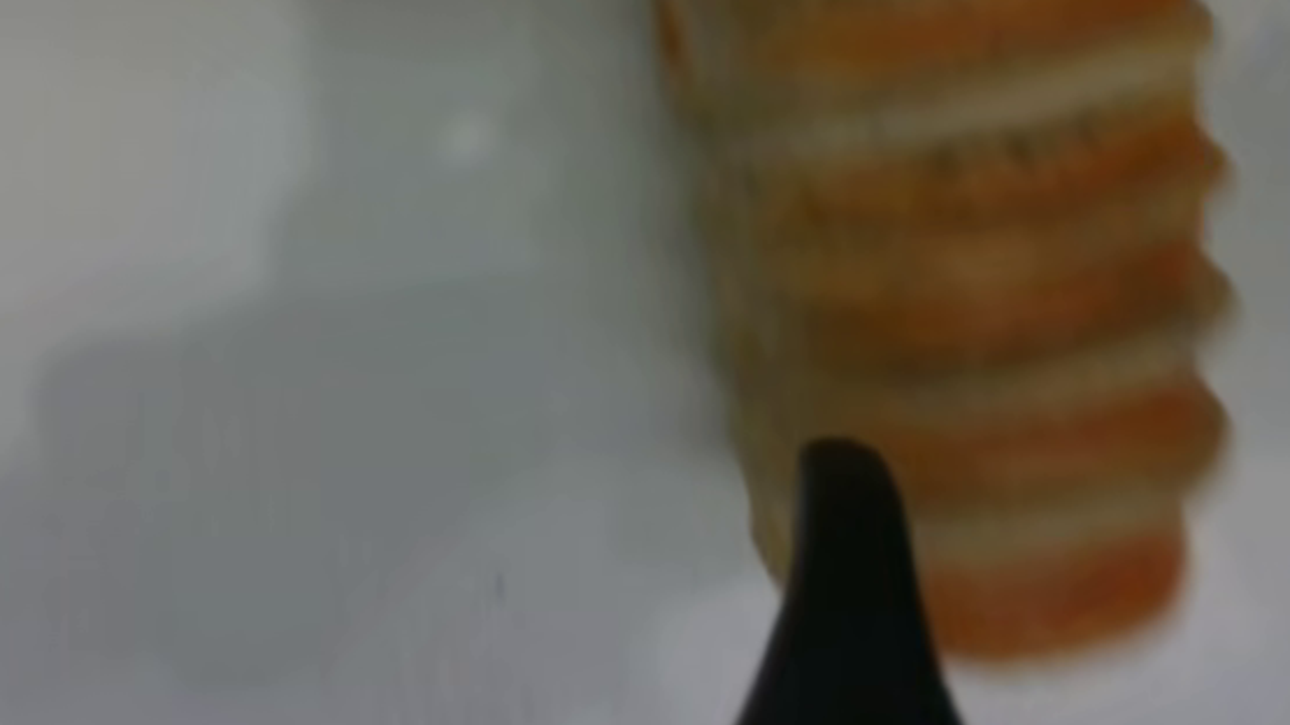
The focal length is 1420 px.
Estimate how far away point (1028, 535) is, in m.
0.162
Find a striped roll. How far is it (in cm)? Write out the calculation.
Position in the image: (956, 133)
Edge pixels: (693, 161), (1205, 127)
Size in the image = √((1205 − 693)² + (161 − 127)²) = 513 px
Actual size ≈ 6.1 cm
Depth = focal length × actual size ÷ size in the image = 1420 × 6.1 ÷ 513 = 16.9 cm
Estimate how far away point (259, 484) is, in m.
0.189
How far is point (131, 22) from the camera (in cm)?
17.6
